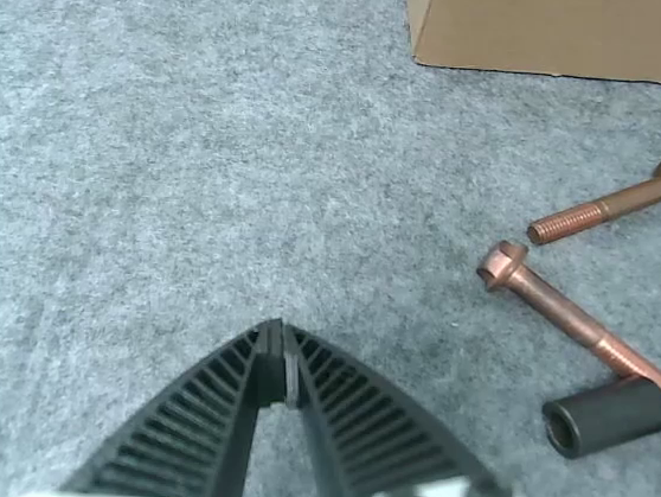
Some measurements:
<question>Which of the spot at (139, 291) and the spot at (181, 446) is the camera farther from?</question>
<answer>spot at (139, 291)</answer>
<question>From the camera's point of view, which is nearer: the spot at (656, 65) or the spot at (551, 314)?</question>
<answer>spot at (551, 314)</answer>
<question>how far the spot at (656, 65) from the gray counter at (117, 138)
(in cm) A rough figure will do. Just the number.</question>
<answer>24</answer>
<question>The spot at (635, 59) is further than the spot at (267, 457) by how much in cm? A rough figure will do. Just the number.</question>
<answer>8</answer>
